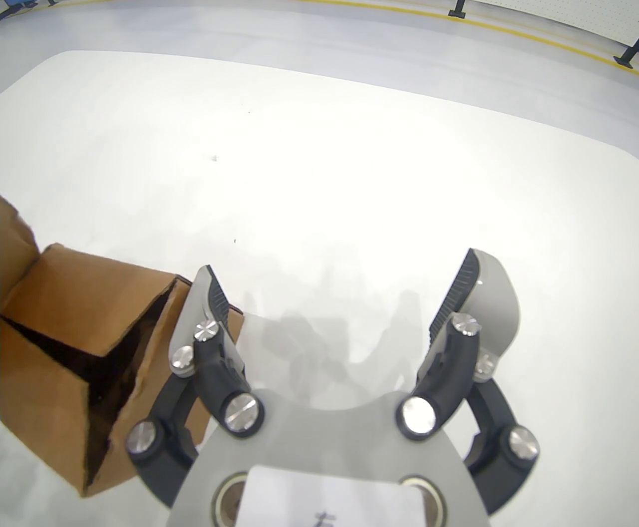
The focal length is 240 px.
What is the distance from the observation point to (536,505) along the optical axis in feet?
0.40

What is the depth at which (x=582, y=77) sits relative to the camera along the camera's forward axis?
63.08 inches

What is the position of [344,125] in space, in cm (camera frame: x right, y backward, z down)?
(1.7, -26.9, -14.6)

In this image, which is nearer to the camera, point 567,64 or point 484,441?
point 484,441

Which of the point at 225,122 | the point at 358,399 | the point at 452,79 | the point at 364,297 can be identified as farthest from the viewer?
the point at 452,79

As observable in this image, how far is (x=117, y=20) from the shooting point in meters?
2.17

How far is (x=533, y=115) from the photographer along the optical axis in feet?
4.54

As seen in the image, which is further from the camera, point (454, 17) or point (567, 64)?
point (454, 17)

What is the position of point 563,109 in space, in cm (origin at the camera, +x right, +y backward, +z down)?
(145.8, -142.0, -91.3)

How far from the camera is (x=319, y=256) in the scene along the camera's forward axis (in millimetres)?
194

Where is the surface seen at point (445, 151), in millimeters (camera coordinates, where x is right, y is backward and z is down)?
(122, -252, -109)

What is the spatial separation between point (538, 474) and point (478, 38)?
275.0 cm

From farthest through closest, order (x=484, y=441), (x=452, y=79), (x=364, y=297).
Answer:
(x=452, y=79), (x=364, y=297), (x=484, y=441)

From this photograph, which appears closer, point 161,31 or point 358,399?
point 358,399

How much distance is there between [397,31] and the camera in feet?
6.10

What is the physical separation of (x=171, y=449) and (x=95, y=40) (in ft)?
11.94

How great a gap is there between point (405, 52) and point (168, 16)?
2.40 meters

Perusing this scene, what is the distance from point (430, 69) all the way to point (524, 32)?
47.33 inches

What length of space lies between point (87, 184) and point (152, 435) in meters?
0.29

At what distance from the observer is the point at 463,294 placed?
0.08 metres

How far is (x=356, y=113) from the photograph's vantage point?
0.917 feet

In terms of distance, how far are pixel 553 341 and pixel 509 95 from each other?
6.404ft

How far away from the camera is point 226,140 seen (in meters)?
0.26
